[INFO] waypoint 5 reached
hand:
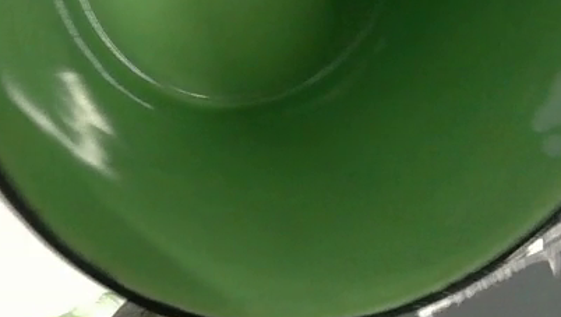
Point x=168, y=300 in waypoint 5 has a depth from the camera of 0.080 metres.
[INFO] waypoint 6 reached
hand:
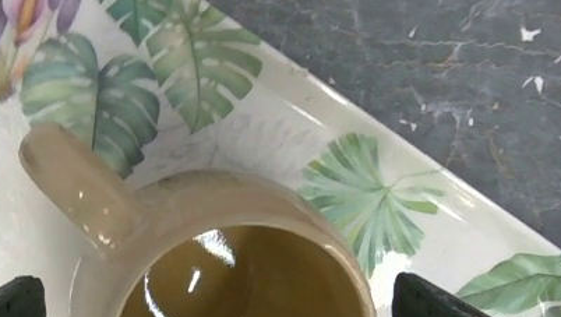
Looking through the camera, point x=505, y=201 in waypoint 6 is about 0.319 metres away.
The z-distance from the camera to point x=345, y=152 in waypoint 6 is 0.281 metres.
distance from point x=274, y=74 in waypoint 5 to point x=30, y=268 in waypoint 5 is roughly 0.133 metres
